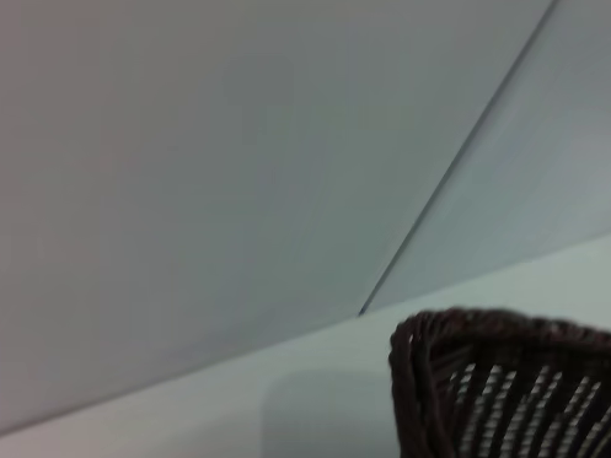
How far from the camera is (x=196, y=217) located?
288 millimetres

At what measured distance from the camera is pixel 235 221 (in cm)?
30.4

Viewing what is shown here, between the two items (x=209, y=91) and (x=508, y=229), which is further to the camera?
(x=508, y=229)

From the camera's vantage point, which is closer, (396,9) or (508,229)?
(396,9)

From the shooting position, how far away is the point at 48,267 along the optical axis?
10.33 inches

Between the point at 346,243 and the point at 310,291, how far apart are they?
1.35 inches

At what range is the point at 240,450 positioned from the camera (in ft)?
1.184

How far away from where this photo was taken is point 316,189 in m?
0.323

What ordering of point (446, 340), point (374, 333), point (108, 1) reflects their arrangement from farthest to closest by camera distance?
point (374, 333) → point (446, 340) → point (108, 1)

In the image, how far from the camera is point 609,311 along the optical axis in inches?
22.86

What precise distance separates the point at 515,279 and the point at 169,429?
1.015ft

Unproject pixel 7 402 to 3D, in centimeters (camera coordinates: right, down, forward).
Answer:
(-12.0, 7.0, 30.7)

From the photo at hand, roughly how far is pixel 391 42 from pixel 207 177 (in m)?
0.086

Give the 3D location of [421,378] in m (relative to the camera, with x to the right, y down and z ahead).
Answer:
(0.045, 0.058, 0.288)

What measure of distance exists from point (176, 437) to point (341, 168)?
14.9 centimetres

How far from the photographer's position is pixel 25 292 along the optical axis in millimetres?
265

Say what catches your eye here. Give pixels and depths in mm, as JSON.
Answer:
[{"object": "basket", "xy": [532, 429], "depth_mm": 393}]

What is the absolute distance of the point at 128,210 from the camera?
0.867 ft
